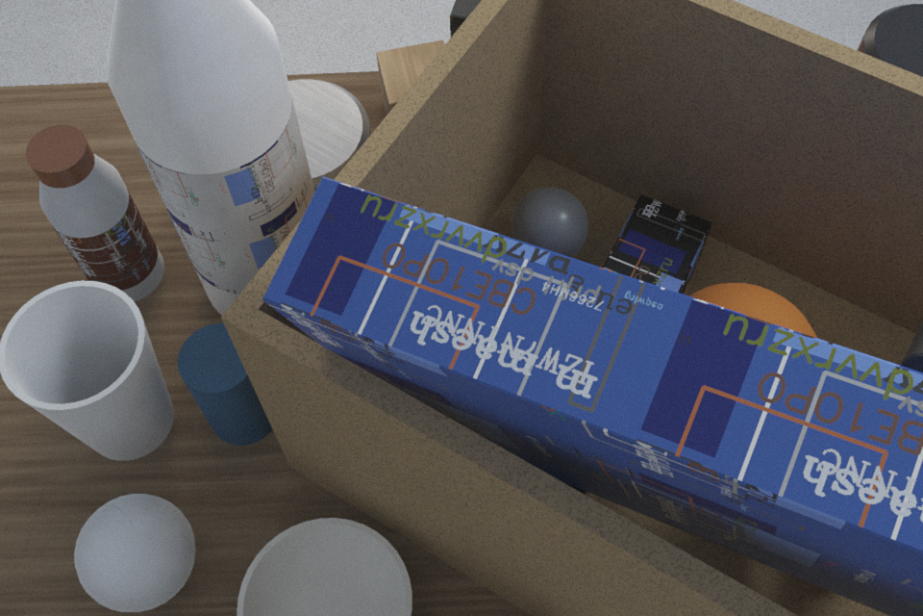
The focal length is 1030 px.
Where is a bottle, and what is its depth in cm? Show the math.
Pixel: (93, 213)
Edge pixels: (59, 235), (128, 191)
Apparent size = sqrt((128 - 59)^2 + (235 - 191)^2) = 82 px
Real size: about 4.2 cm
Depth = focal length * real size / apparent size = 1030 * 4.2 / 82 = 52.8 cm
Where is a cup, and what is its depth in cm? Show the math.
Pixel: (84, 361)
Edge pixels: (19, 309), (173, 415)
Apparent size = sqrt((173 - 19)^2 + (415 - 309)^2) = 187 px
Real size: about 9.9 cm
Depth = focal length * real size / apparent size = 1030 * 9.9 / 187 = 54.5 cm
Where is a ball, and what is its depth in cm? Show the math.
Pixel: (135, 552)
Edge pixels: (74, 552), (194, 552)
Apparent size = 194 - 74 = 120 px
Real size: about 5.5 cm
Depth = focal length * real size / apparent size = 1030 * 5.5 / 120 = 47.2 cm
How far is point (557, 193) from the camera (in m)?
0.585
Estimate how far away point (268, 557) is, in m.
0.512
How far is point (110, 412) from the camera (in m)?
0.494
